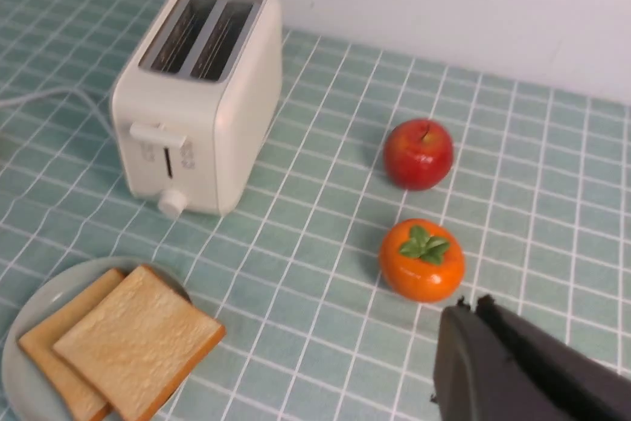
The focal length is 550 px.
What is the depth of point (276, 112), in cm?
76.1
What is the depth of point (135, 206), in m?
0.67
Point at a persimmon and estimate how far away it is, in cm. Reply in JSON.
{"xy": [421, 261], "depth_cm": 54.0}
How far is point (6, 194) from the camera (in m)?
0.69
